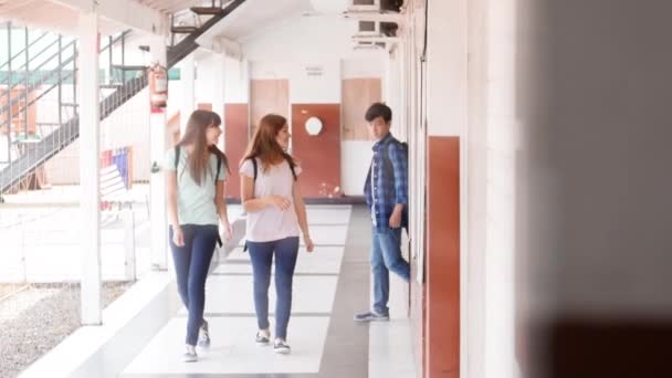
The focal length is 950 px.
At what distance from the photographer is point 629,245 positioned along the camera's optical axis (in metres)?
0.74

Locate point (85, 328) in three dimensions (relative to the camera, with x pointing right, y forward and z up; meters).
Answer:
(-1.80, 6.81, -1.01)

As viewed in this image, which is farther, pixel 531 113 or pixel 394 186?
pixel 394 186

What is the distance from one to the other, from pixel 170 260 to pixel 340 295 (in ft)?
8.06

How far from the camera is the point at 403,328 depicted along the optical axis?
22.2 ft

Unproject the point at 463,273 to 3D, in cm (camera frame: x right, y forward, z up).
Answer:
(46, 343, -31)

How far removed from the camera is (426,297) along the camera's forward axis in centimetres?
426

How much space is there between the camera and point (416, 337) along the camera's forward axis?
5789 millimetres

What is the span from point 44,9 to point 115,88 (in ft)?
9.83

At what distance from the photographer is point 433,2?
381 centimetres

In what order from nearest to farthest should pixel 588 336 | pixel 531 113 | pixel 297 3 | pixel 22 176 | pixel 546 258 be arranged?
pixel 588 336
pixel 546 258
pixel 531 113
pixel 22 176
pixel 297 3

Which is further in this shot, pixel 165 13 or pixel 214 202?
pixel 165 13

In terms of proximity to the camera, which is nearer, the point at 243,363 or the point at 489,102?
the point at 489,102

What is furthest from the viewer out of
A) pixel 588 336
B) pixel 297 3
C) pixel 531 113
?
pixel 297 3

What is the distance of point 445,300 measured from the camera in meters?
3.92

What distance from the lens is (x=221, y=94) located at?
1397 centimetres

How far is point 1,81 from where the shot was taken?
9.79m

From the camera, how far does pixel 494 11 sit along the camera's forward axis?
2.08 m

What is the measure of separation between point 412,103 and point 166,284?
3.41 meters

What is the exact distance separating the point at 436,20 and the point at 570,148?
119 inches

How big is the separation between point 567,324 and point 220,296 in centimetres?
731

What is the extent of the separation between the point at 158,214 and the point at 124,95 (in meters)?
1.36

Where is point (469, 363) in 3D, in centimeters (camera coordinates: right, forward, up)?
(43, 304, -56)
